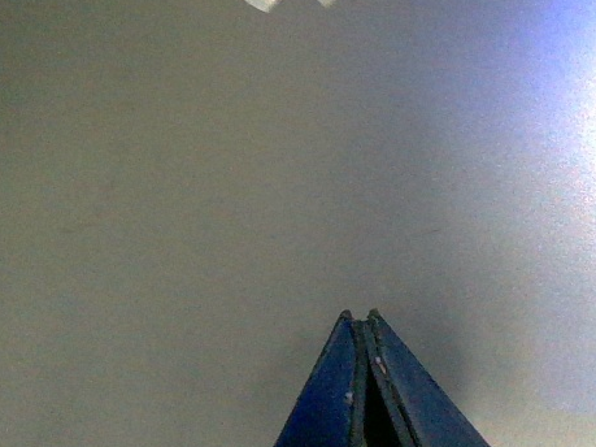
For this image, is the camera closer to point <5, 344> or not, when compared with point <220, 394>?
no
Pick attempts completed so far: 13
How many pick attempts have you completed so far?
13 pick attempts
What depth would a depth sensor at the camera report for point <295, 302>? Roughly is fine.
12 cm
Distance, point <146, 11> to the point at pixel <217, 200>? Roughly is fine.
6 cm
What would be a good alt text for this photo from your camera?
A dark blue two-part gripper points over a mostly bare, smooth greyish surface with a bluish glare at the upper right.
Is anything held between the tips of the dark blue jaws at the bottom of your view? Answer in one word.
No
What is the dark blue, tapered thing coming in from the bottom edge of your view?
It is your gripper, with its two fingers close together at the tips.
